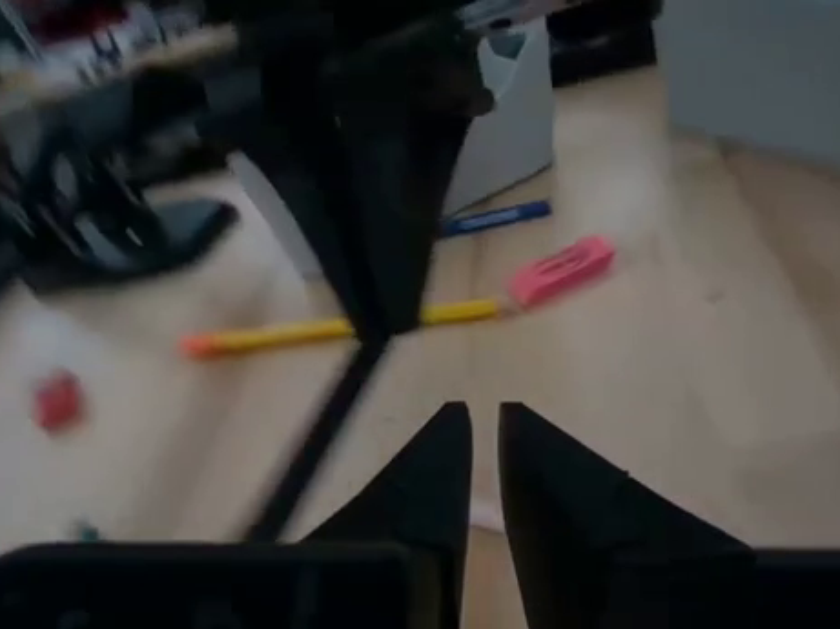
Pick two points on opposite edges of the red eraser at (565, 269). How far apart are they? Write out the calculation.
True size ≈ 5.3 cm
Endpoints: (512, 295), (611, 247)
Size in pixels = √((611 − 512)² + (295 − 247)²) = 110 px
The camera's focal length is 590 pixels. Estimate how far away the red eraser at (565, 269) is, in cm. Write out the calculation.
Distance = focal length × true size ÷ size in pixels = 590 × 5.3 ÷ 110 = 28.4 cm
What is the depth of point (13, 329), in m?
0.434
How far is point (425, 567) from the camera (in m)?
0.039
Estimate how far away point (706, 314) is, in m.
0.238
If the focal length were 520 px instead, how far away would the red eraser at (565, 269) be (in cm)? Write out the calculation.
Distance = focal length × true size ÷ size in pixels = 520 × 5.3 ÷ 110 = 25.1 cm
